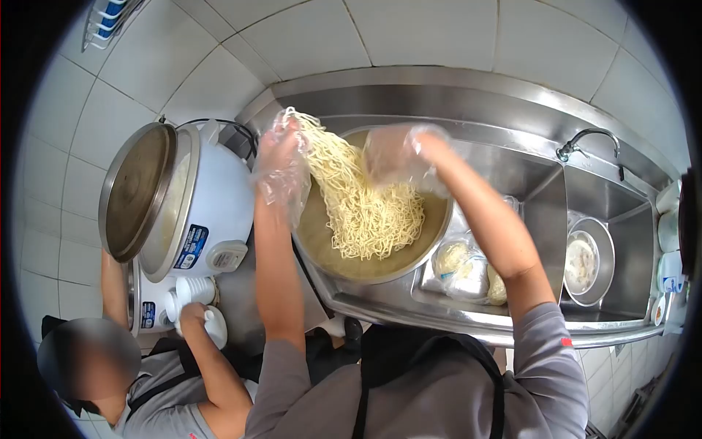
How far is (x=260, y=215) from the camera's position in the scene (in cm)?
26.4

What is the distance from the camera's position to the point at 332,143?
12.97 inches

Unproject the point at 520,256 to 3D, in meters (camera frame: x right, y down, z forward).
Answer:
(0.195, 0.037, 0.210)

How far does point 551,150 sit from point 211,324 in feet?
3.855

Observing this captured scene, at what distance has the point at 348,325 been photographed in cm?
128.5

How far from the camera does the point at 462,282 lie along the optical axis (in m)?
0.760

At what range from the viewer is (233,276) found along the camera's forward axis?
2.078 feet

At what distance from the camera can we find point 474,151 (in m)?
0.804

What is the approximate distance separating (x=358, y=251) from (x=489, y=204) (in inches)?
14.19

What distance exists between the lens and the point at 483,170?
2.724 ft

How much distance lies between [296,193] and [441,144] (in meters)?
0.176

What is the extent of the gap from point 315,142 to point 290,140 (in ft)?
0.139

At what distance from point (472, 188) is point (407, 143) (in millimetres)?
86

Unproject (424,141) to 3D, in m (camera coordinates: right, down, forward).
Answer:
(0.078, -0.093, 0.230)

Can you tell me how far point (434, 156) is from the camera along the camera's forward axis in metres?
0.224

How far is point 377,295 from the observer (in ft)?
2.016

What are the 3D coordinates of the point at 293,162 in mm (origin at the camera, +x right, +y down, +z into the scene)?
(-67, -69, 235)
